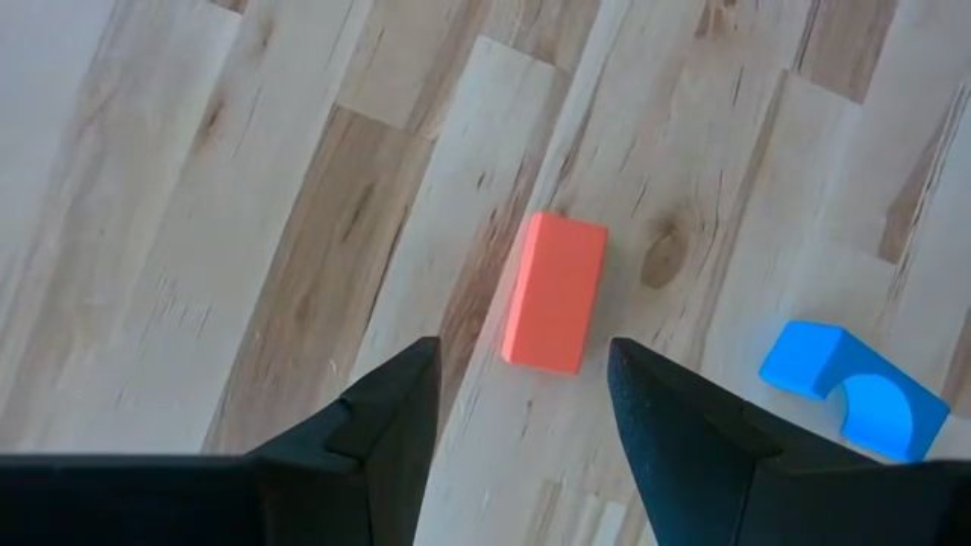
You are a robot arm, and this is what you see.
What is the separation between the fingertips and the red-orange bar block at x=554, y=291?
85 mm
